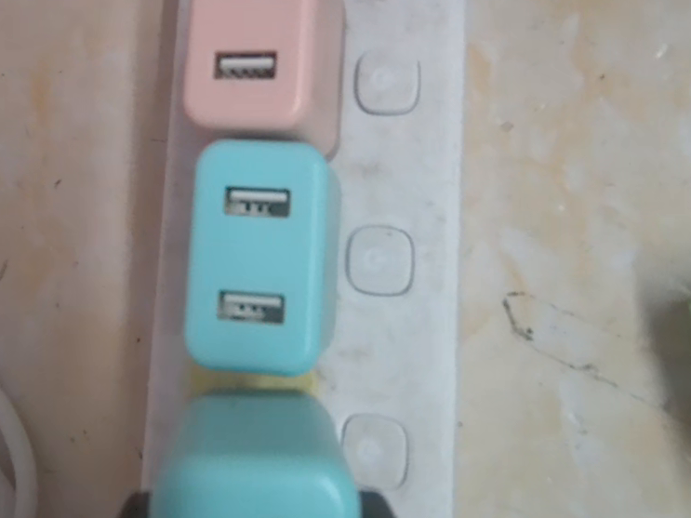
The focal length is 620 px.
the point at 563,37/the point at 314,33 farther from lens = The point at 563,37
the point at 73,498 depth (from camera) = 0.199 m
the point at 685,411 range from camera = 0.178 m
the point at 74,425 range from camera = 0.199 m
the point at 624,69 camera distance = 0.180 m
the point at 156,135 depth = 0.196 m
